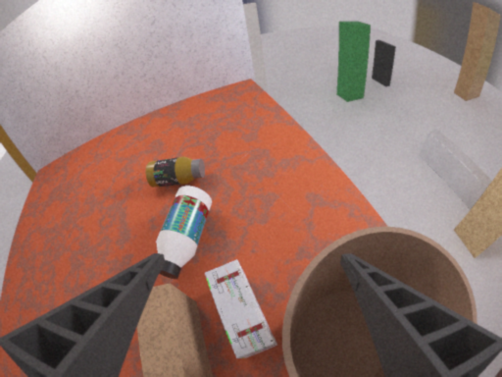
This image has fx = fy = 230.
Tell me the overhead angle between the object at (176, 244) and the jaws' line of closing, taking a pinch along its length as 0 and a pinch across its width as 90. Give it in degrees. 80
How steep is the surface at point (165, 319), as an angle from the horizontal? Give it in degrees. 0
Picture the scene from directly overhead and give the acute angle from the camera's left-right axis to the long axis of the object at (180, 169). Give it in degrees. 0
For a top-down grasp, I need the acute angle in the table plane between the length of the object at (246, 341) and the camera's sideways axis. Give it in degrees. 67
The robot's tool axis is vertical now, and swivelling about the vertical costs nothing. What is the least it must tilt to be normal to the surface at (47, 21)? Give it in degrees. 90
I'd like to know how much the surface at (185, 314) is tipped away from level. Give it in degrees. 90
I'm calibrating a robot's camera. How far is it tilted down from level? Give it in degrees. 49
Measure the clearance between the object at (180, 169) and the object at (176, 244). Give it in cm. 3.5
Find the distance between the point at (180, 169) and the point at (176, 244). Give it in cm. 13.2
